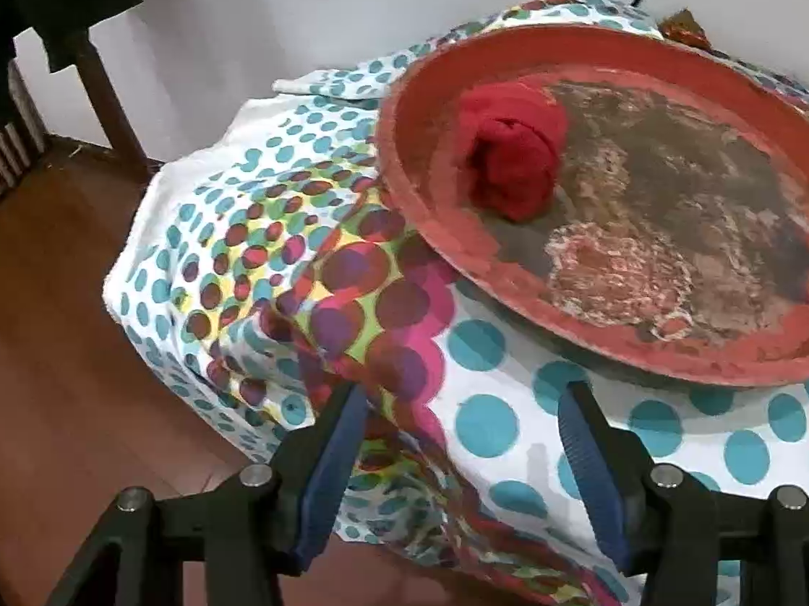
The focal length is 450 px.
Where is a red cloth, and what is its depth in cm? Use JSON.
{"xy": [513, 128], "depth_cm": 19.3}
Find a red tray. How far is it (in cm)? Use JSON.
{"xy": [706, 242], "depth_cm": 21.7}
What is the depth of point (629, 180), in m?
0.25
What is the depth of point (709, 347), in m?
0.17
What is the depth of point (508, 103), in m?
0.21
